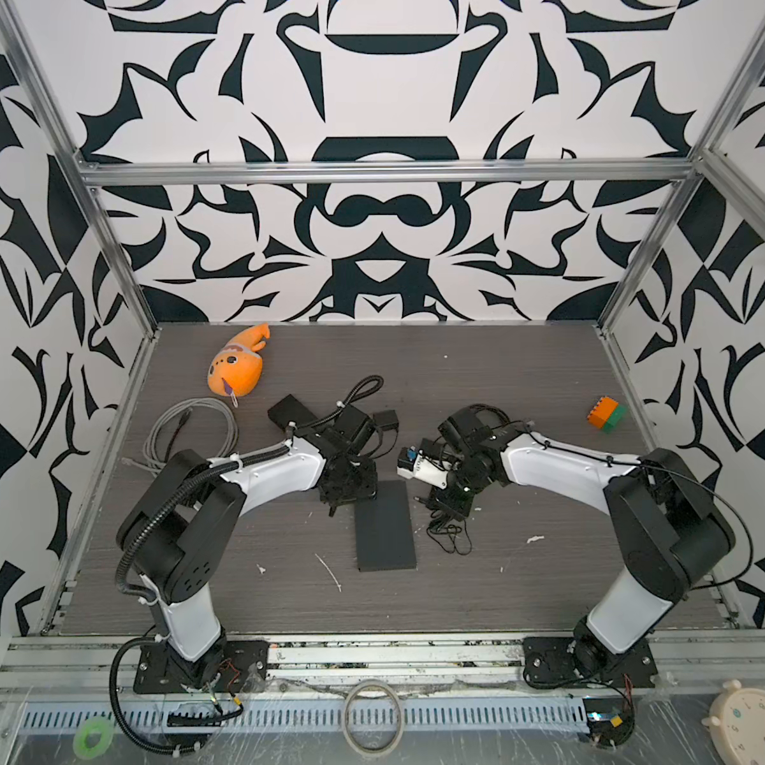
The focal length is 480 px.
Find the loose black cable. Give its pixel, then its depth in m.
(187, 412), 1.052 m
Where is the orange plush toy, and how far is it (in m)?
(235, 373), 1.035 m
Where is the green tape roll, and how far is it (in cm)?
(99, 730), 69.6 cm
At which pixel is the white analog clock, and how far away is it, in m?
(751, 714), 0.693 m
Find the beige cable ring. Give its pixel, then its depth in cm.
(364, 685), 71.6 cm
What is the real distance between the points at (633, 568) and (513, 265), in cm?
81.1
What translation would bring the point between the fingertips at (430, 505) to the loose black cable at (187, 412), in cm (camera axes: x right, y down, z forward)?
-51.0, -16.6, 13.5
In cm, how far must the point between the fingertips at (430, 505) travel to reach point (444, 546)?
8.0
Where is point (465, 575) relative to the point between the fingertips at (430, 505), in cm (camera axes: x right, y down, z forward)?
5.2, 10.7, -6.2
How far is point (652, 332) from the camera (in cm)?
110.4
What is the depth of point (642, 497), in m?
0.48
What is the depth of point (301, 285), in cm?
119.8
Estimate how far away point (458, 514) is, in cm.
81.2
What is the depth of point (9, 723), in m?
0.70
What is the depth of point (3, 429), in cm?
77.7
